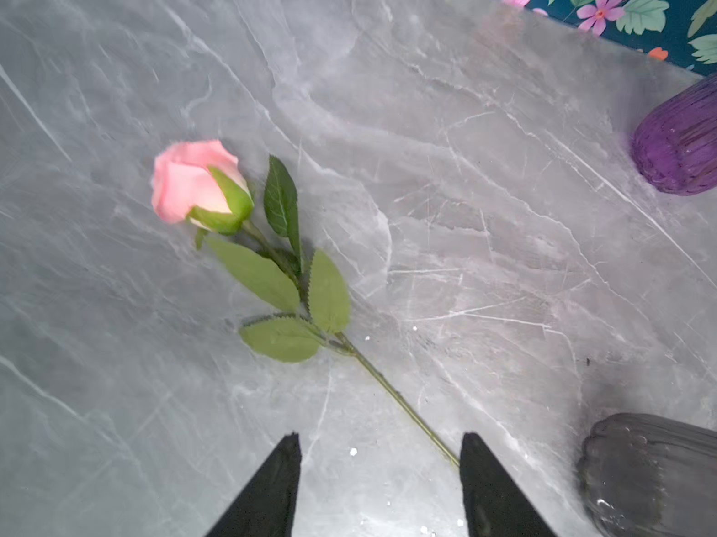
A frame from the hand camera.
> Which half of a mirrored copy of this photo contains the pink rose at pixel (201, 192), left or right?
right
> To push the pink rose at pixel (201, 192) away from the gripper, which side of it should your hand go on, right or left, as seen from the camera?
right
